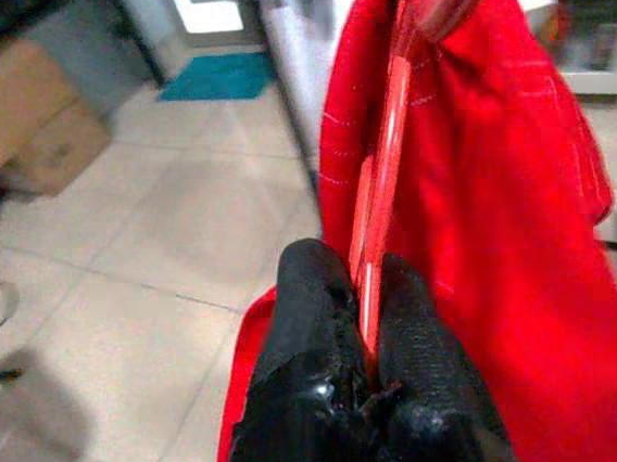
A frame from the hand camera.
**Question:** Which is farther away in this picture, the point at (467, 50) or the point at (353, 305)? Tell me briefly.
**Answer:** The point at (467, 50) sits farther back.

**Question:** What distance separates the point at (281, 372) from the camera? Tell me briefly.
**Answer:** Looks like 59 millimeters.

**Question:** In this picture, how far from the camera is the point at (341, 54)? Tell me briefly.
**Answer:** Roughly 87 millimeters.

